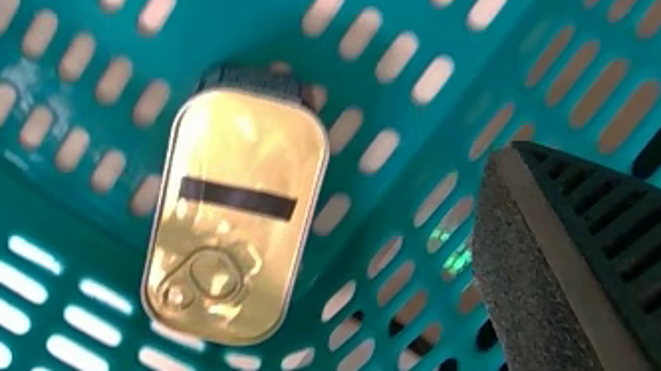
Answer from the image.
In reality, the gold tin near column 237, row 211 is 2.2 in wide.
